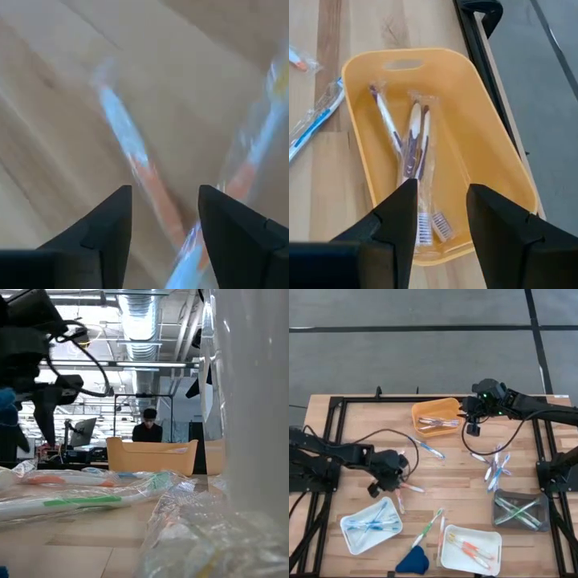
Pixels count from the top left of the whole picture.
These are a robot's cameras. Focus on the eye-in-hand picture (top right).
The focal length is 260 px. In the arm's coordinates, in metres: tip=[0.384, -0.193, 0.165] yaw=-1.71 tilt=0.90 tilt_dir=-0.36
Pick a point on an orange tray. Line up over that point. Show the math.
Orange tray: at (482, 153)
Spot straight below the gripper: (380, 246)
Error right in the image: about 0.100 m
Error up in the image: about 0.098 m
Image right, in the arm's axes = (cos(yaw), sin(yaw)) = (cos(-1.71), sin(-1.71)) = (-0.139, -0.990)
Image up, in the arm's axes = (-sin(yaw), cos(yaw)) = (0.990, -0.139)
Move = error right * image right + error up * image up = 0.100 * (-0.139, -0.990) + 0.098 * (0.990, -0.139) = (0.083, -0.113) m
New position = tip + move = (0.384, -0.193) + (0.083, -0.113) = (0.467, -0.306) m
Distance to move = sqrt(0.083^2 + (-0.113)^2) = 0.140 m
Lined up to begin with (within 0.02 m)? 0.140 >= 0.02, so no
